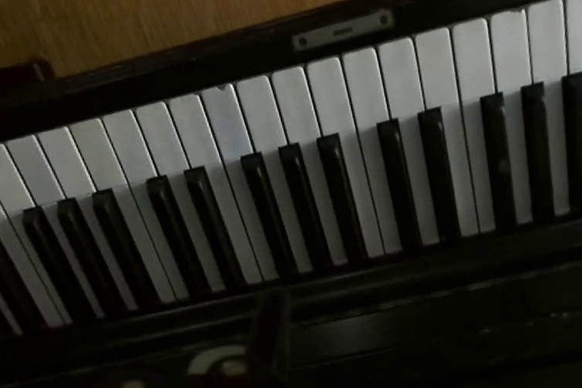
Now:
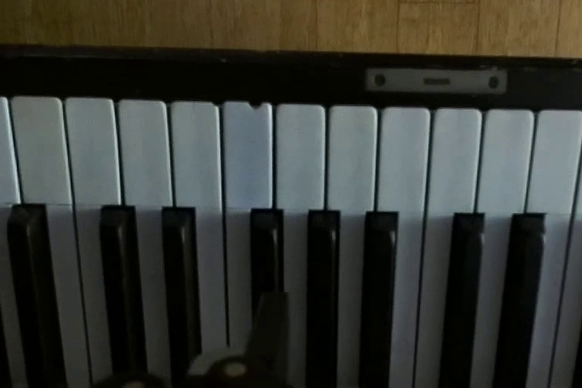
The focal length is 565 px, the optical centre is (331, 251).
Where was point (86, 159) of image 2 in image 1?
[127, 152]
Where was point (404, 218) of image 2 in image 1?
[343, 136]
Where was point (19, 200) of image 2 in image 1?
[95, 189]
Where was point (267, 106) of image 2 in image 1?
[229, 85]
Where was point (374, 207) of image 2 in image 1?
[321, 134]
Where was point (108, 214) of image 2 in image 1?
[151, 185]
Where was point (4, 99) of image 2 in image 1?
[65, 128]
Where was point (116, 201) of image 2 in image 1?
[154, 175]
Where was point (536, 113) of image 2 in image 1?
[412, 38]
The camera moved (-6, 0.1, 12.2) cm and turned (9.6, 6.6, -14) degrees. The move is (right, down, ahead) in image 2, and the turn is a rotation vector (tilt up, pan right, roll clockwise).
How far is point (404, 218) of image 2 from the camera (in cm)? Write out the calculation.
Match in image 1: (343, 136)
Lens distortion: small
Without the rotation = (343, 136) rotated by (-9.6, -6.6, 14) degrees = (294, 230)
Disparity in x = 294 - 404 = -110 px
Pixels from centre = 294 - 331 = -37 px
Depth = (focal length * move right - pixels from centre * move ahead) / disparity = (565 * (-6) - (-37) * 12.2) / (-110) = (-3390 - (-451.4)) / (-110) = -2938.6 / (-110) = 26.7 cm
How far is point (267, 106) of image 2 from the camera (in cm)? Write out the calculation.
Match in image 1: (229, 85)
Lens distortion: small
Without the rotation = (229, 85) rotated by (-9.6, -6.6, 14) degrees = (198, 153)
Disparity in x = 198 - 267 = -69 px
Pixels from centre = 198 - 331 = -133 px
Depth = (focal length * move right - pixels from centre * move ahead) / disparity = (565 * (-6) - (-133) * 12.2) / (-69) = (-3390 - (-1622.6)) / (-69) = -1767.4 / (-69) = 25.6 cm
